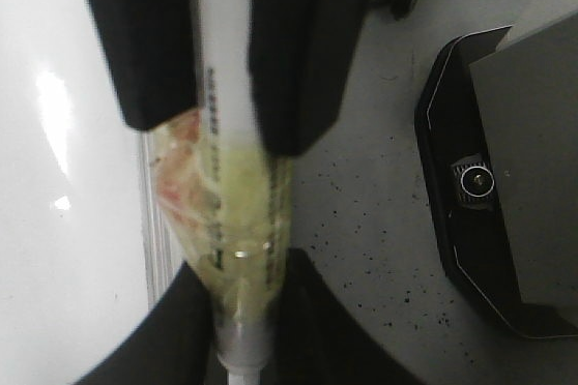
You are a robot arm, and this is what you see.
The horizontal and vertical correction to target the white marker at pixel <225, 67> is 0 inches left and 2 inches up.
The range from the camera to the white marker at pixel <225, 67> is 3 inches.
